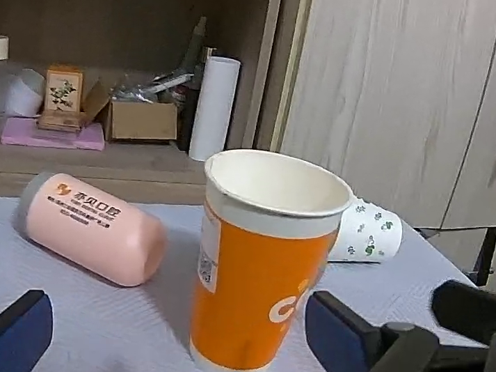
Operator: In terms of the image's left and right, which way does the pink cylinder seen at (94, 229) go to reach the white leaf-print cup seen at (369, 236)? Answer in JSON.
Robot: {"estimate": "right"}
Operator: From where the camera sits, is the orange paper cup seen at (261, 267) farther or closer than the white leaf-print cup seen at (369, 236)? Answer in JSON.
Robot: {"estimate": "closer"}
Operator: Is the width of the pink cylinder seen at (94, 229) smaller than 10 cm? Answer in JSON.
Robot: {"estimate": true}
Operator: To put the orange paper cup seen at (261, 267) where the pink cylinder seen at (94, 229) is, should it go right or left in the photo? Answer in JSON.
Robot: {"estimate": "left"}
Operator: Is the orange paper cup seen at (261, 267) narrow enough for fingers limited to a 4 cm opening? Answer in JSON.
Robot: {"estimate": false}
